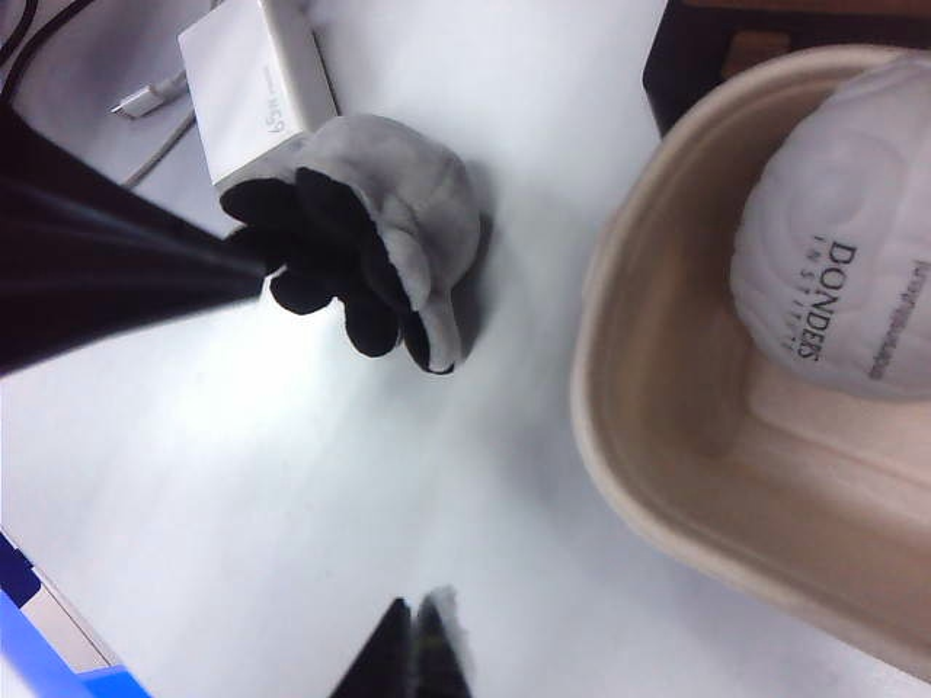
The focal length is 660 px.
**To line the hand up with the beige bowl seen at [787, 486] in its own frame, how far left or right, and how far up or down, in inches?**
right by 3.5 in, down by 1.6 in

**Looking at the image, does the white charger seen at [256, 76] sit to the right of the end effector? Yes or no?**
no

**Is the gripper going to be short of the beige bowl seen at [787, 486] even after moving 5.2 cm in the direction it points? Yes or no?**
yes

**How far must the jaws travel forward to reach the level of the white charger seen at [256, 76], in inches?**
~7.3 in

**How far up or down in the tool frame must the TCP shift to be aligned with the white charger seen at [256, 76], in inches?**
up by 1.6 in

